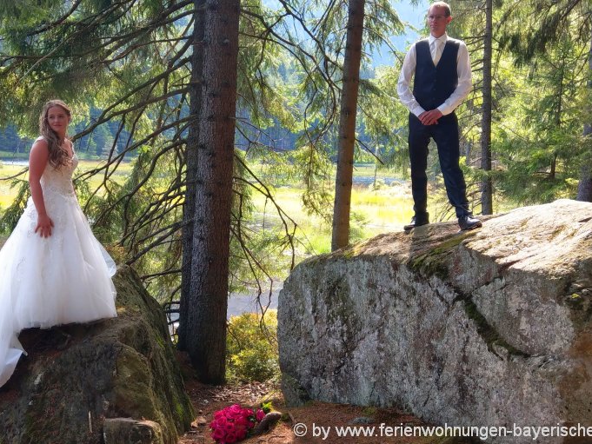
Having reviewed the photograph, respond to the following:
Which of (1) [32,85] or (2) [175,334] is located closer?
(1) [32,85]

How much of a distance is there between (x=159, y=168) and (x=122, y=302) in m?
5.03

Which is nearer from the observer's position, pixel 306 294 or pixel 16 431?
pixel 16 431

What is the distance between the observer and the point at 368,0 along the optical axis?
873 cm

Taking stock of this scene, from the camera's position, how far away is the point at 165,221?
10824 mm

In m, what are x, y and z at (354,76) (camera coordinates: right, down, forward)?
(0.76, -1.95, 8.22)

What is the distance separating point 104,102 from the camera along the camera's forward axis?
36.2ft

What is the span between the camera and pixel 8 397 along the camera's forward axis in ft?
16.5

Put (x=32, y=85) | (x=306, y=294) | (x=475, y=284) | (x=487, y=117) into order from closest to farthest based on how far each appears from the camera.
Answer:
(x=475, y=284) → (x=306, y=294) → (x=32, y=85) → (x=487, y=117)

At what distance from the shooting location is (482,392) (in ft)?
14.7

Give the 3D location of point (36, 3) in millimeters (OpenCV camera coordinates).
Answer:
(-3239, -2734, 7252)

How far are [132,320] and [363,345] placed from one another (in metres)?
2.20

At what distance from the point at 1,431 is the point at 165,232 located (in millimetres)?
6828

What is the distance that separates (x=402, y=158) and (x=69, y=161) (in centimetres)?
1030

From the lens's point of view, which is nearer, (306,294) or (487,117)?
(306,294)

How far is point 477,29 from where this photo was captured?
15.7m

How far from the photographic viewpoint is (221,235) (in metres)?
8.12

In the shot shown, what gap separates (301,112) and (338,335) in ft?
20.8

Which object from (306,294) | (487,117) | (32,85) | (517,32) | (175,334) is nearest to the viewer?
(306,294)

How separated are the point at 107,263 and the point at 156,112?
6.18 m

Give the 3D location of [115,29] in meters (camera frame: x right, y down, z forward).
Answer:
(-2.80, -2.99, 9.11)

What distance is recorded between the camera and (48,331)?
5.41m

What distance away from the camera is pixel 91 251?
215 inches
